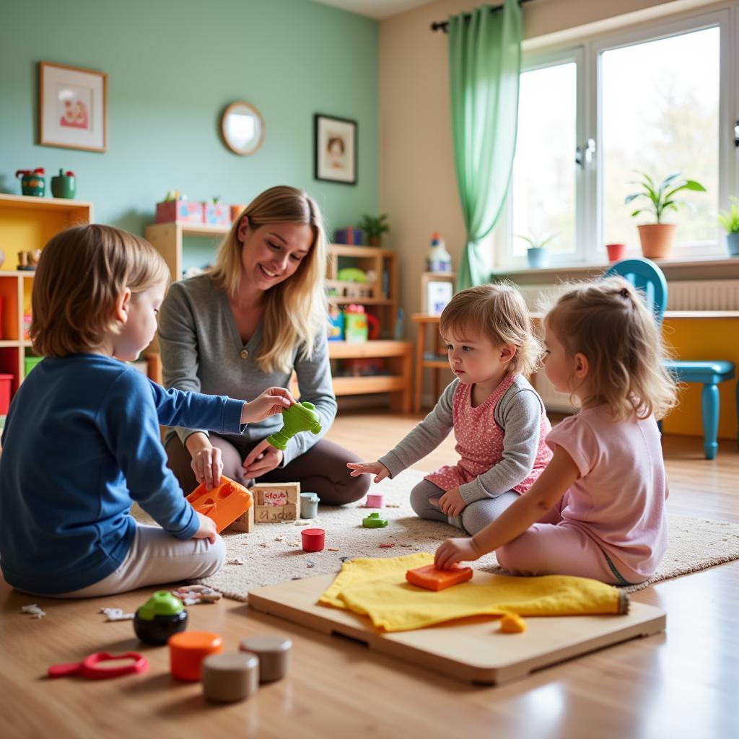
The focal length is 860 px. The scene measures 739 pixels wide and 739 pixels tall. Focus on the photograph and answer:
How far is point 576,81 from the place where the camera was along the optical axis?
4.63 metres

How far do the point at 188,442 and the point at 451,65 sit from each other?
12.0 feet

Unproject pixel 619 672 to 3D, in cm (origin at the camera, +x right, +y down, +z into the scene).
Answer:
(34, 41, 117)

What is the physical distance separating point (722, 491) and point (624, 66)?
270cm

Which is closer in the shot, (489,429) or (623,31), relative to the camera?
(489,429)

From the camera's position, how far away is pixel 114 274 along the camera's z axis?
55.0 inches

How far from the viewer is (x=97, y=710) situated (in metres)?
1.04

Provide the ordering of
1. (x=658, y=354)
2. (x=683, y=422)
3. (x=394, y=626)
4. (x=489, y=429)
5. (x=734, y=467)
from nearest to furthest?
1. (x=394, y=626)
2. (x=658, y=354)
3. (x=489, y=429)
4. (x=734, y=467)
5. (x=683, y=422)

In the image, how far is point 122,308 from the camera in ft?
4.65

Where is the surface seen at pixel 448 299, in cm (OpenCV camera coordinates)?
(46, -41, 498)

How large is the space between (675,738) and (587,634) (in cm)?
27

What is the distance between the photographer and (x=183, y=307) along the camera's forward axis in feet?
7.23

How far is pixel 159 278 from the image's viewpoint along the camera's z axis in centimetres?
147

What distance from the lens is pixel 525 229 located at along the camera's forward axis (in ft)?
16.4

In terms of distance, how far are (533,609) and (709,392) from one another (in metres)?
2.19

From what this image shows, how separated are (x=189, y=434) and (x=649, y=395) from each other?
3.29ft

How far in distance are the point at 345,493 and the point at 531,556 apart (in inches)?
33.9

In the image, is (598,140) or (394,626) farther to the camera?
(598,140)

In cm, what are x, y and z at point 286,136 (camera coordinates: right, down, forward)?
(-49, -136, 505)

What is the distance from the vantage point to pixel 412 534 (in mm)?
1966

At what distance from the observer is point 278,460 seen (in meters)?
2.10

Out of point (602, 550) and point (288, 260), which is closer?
point (602, 550)

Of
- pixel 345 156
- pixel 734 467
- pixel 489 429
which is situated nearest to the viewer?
pixel 489 429
